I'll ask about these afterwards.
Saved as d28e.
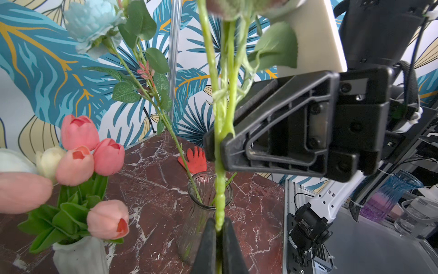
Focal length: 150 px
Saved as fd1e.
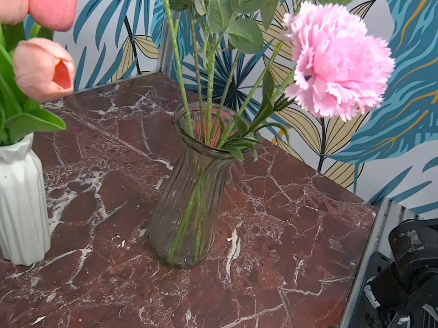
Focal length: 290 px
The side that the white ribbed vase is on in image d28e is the left.
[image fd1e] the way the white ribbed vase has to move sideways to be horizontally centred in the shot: right.
